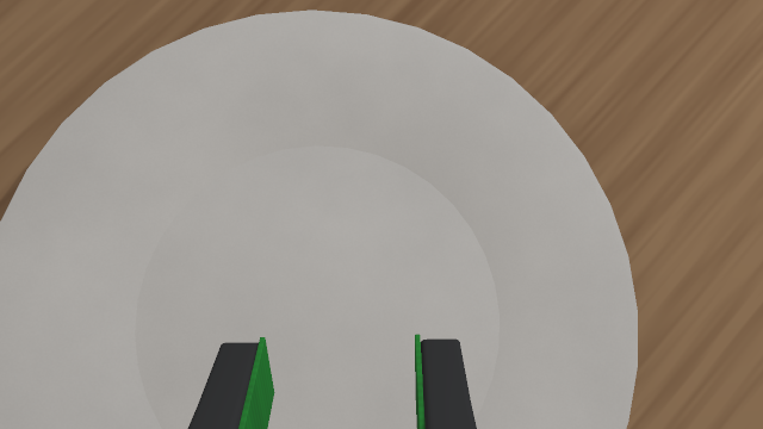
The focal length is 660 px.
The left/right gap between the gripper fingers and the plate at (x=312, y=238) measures 1 inch to the left.
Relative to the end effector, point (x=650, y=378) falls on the right.
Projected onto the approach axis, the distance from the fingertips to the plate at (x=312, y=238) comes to 6 inches.
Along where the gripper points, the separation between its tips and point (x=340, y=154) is 7 inches.
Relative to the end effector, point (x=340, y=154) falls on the left.
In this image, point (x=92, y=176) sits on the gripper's left.
